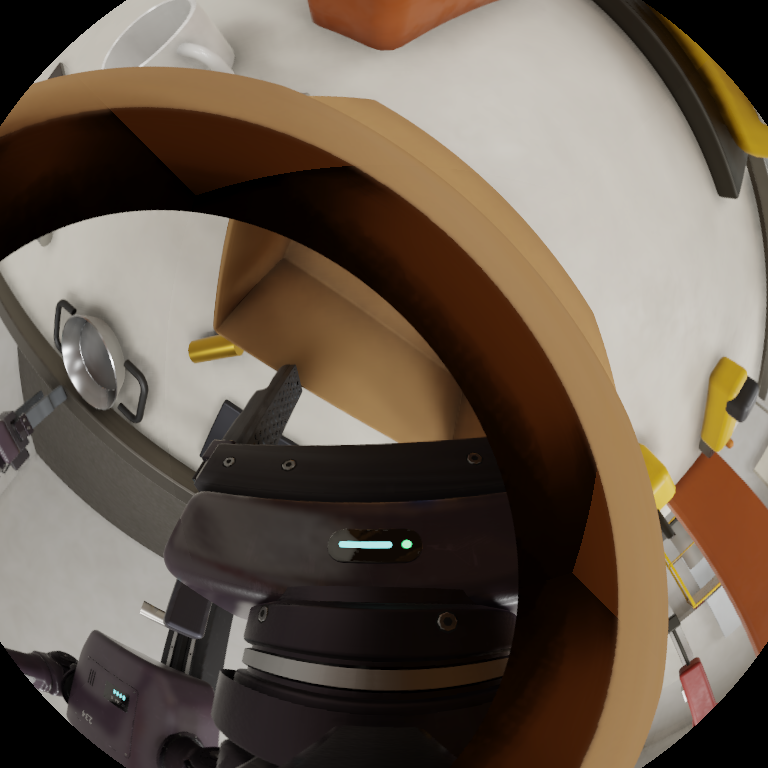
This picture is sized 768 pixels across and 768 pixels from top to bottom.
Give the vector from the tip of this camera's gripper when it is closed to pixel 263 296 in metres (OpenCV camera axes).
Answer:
(-0.086, -0.054, 0.011)

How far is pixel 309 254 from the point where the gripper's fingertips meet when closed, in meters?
0.11

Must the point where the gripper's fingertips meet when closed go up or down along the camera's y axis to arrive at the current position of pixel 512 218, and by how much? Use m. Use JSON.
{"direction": "up", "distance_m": 0.071}

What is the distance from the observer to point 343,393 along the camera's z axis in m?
0.18

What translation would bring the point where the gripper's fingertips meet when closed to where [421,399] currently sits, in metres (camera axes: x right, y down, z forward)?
(0.027, 0.019, 0.057)

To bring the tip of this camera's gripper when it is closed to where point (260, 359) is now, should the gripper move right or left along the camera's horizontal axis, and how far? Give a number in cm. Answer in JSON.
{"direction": "left", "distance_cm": 7.9}

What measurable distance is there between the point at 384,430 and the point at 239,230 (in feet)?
0.49

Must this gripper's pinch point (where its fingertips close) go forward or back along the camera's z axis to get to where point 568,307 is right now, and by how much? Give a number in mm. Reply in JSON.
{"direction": "back", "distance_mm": 65}

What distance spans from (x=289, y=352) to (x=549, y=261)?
0.16m

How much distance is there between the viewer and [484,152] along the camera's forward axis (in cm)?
16.4

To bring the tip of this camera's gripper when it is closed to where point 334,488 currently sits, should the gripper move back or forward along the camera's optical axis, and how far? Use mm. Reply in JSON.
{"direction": "back", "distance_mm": 99}

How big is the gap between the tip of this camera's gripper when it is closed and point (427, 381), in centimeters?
7.6

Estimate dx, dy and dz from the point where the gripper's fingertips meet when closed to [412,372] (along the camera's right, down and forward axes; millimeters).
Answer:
(20, -2, 62)

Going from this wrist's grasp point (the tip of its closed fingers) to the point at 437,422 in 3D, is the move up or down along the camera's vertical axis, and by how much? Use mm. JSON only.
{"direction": "down", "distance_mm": 38}

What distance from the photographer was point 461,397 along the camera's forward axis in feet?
0.81

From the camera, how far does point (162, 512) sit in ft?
5.61

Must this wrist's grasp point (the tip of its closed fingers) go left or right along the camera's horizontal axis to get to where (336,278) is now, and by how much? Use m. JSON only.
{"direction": "left", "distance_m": 0.039}

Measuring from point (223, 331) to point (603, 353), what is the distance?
225mm

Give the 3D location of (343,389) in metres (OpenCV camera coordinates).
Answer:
(-0.027, 0.004, 0.185)

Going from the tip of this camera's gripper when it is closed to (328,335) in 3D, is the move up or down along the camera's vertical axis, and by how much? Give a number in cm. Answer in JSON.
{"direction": "up", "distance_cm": 2.8}
